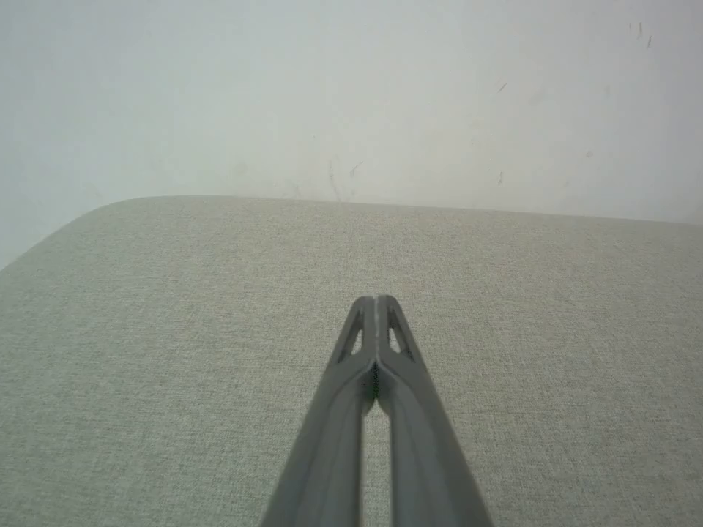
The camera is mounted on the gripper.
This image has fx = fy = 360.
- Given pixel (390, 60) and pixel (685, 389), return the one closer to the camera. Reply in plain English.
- Between pixel (390, 60) and pixel (685, 389), the one more in the foreground is pixel (685, 389).
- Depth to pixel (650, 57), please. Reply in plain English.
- Relative to the camera, pixel (650, 57) sits at a depth of 42.6 cm.
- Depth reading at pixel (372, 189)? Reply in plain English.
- Measured from the camera, pixel (372, 189) is 59.0 cm away.
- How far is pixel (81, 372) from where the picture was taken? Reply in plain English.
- By my estimate, pixel (81, 372) is 22.4 cm from the camera.
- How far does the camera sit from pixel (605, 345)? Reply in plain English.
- The range from the camera to pixel (605, 345) is 21.6 cm.
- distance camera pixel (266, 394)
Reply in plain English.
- In this image, the depth of pixel (266, 394) is roughly 20.4 cm.
